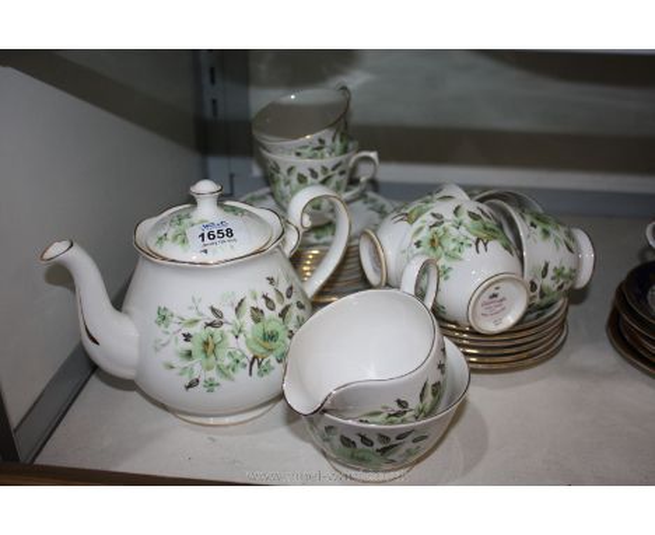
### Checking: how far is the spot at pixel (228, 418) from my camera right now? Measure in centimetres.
85.1 cm

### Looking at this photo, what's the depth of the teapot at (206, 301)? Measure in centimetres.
78.9 cm

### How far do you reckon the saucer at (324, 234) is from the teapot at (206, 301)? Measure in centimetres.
23.7 cm

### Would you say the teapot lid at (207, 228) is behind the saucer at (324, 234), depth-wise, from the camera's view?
No

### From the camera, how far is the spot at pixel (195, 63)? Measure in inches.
45.2 in

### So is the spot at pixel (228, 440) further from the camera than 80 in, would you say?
No

